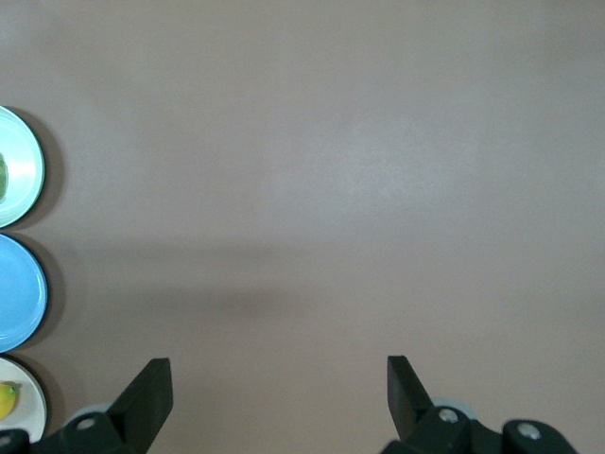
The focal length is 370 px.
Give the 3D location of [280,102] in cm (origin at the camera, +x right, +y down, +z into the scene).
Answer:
(-3.8, -19.6, 57.0)

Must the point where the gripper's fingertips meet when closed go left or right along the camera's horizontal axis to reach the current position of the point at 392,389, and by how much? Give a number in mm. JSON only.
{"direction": "right", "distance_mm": 45}

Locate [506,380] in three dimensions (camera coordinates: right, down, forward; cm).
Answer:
(33.0, 25.0, 59.5)

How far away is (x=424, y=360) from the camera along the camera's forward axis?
1.953 feet

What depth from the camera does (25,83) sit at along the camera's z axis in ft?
1.89

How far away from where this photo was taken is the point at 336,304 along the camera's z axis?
591 millimetres

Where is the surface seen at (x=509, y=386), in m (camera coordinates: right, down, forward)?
(0.335, 0.259, 0.595)

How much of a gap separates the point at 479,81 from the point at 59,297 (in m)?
0.76

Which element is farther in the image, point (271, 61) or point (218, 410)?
point (218, 410)

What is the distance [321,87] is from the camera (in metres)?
0.57

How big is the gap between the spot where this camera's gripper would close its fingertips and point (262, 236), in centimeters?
42.9

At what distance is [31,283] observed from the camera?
1.901 ft

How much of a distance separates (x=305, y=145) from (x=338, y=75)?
11.9 cm

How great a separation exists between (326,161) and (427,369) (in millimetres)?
376

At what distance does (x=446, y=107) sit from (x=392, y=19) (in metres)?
0.16

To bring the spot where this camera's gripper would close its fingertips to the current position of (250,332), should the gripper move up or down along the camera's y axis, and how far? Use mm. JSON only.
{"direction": "down", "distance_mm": 110}

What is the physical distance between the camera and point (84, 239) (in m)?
0.59

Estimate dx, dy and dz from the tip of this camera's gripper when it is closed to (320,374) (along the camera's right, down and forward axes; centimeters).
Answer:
(3.7, 18.0, 43.7)

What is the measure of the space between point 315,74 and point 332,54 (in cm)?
4.0

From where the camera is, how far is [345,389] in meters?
0.60

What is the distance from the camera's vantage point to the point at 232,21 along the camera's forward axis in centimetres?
56.2

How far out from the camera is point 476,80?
22.08 inches

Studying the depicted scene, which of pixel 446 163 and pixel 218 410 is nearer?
pixel 446 163

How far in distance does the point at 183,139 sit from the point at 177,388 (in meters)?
0.41
